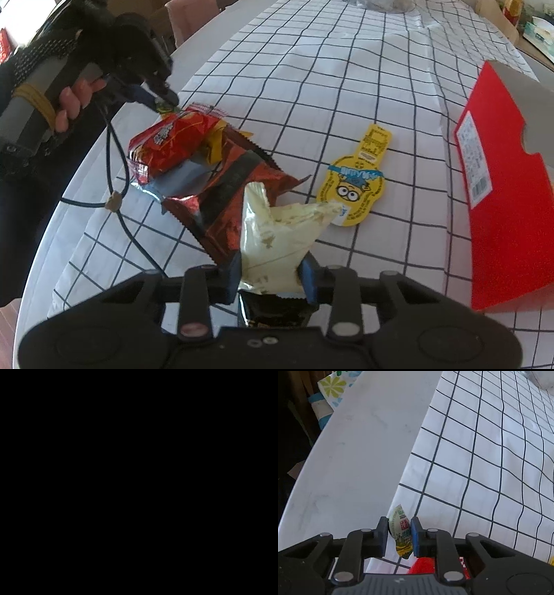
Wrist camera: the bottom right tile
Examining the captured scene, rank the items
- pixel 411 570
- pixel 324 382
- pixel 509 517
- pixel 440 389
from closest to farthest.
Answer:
pixel 411 570 → pixel 509 517 → pixel 440 389 → pixel 324 382

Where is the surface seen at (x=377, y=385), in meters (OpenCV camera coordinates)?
(-0.051, -0.136, 0.230)

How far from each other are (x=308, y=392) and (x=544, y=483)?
0.612 metres

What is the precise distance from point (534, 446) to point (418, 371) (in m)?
0.236

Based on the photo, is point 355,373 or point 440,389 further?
point 355,373

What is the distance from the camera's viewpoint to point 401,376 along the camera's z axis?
0.247 metres

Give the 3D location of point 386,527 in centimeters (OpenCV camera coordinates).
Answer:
(-2.0, 3.1, 12.5)

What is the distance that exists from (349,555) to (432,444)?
175 millimetres

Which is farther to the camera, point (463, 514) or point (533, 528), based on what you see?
point (533, 528)

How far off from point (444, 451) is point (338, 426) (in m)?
0.129

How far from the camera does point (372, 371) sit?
23.6 centimetres

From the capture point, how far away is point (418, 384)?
0.251m

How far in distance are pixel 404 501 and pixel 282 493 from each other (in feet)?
1.226

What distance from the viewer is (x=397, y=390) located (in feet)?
0.774

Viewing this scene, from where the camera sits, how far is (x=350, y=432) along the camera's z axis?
7.81 inches

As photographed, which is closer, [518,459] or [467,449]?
[467,449]

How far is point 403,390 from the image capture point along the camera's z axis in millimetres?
239

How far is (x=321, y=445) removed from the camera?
184 mm

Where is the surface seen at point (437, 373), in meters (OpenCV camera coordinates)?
(0.040, -0.179, 0.272)

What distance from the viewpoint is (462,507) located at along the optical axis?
8.23 inches

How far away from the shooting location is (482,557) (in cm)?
7.4

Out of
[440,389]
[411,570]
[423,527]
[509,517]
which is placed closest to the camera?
[411,570]

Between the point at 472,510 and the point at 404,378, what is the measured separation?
20.9 centimetres
